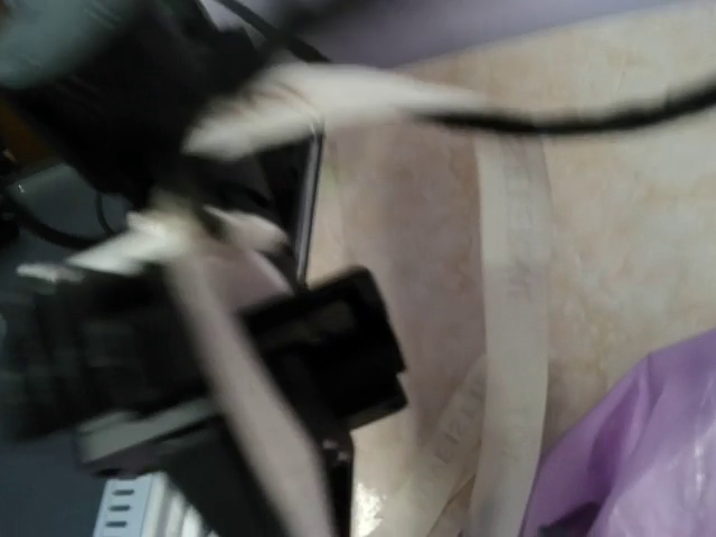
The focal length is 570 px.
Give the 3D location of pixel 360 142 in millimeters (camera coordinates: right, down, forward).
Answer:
(8, -118, 528)

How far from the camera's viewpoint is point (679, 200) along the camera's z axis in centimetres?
35.6

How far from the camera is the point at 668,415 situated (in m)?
0.169

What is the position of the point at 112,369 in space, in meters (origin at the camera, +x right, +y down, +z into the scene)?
(-0.034, 0.014, 0.077)

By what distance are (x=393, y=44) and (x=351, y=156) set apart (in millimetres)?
204

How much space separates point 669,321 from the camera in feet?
0.988

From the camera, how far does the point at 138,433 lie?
14.5 centimetres

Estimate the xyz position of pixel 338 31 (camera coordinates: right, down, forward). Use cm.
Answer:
(-1.6, -27.4, 63.1)

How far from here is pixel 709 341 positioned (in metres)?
0.199

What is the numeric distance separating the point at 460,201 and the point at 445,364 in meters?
0.143

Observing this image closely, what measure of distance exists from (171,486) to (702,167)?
0.397 meters

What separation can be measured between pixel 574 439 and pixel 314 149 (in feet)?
1.299

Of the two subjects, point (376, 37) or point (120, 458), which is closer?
point (120, 458)

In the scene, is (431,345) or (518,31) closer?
(431,345)

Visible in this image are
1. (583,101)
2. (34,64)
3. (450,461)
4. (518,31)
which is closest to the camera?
(34,64)

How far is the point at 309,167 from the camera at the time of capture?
1.717 ft

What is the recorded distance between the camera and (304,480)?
0.137 metres

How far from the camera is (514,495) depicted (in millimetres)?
207

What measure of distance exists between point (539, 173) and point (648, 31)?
1.469 feet

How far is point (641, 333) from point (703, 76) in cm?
28.1

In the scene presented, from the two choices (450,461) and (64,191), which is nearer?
(450,461)

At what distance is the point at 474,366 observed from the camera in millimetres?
328

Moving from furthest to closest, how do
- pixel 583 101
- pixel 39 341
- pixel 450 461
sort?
pixel 583 101
pixel 450 461
pixel 39 341
